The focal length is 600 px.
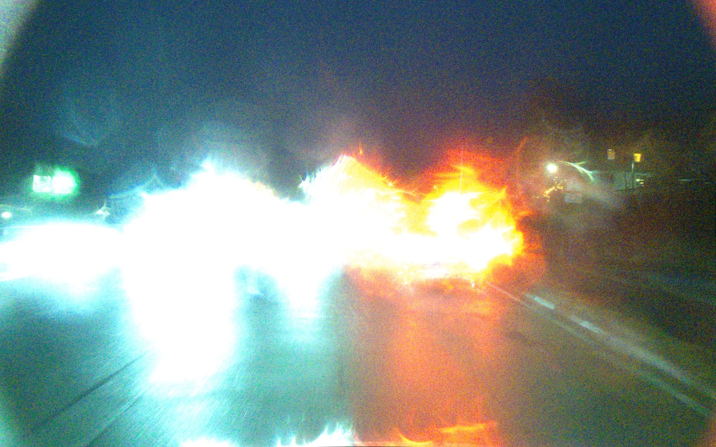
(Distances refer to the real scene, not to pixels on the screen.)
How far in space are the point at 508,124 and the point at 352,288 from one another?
20.1 metres

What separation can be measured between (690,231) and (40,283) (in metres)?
26.0

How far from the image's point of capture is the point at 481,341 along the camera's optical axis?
7.89 meters

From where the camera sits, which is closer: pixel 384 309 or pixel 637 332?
pixel 637 332

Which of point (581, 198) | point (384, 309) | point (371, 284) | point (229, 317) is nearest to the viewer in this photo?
point (229, 317)

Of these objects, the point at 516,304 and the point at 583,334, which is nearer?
the point at 583,334

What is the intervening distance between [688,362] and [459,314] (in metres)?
4.28

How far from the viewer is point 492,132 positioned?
31.5 metres

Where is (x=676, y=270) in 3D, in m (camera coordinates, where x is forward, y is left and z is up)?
(23.43, -12.17, -1.89)

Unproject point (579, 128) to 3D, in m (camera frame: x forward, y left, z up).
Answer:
(70.97, -25.44, 10.27)

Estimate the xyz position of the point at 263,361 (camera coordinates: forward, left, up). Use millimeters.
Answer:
(6746, 1125, -1515)

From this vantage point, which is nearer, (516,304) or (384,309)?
(384,309)

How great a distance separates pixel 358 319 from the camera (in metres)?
9.62

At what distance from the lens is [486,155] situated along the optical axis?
31.5 m

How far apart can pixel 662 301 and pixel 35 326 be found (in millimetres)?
10855

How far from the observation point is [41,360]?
21.2ft

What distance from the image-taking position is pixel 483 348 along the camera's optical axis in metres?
7.52

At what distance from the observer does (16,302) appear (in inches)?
416

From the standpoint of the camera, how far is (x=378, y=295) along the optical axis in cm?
1247

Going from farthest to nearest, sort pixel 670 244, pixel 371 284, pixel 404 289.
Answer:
pixel 670 244 > pixel 371 284 > pixel 404 289

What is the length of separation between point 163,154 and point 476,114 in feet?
76.9

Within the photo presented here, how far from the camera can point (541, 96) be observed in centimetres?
2119

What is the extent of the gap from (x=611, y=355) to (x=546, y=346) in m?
0.78
